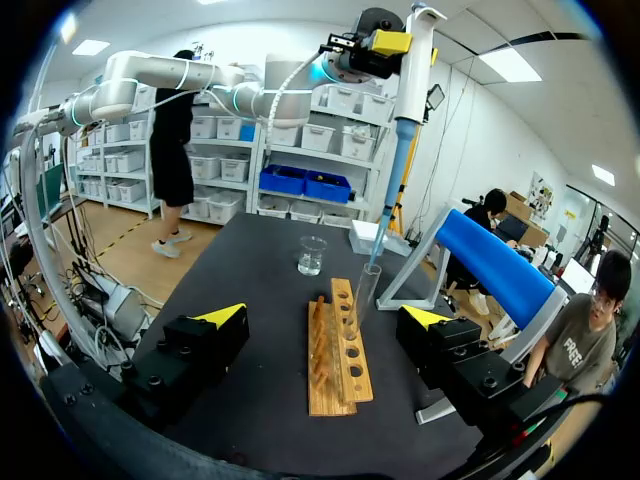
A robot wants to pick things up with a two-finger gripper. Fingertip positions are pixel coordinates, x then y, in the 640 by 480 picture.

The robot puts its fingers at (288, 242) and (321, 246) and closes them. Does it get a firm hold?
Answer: No

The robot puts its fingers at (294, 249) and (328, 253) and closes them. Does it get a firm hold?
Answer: Yes

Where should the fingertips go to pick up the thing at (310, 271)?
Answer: [[294, 250], [328, 256]]

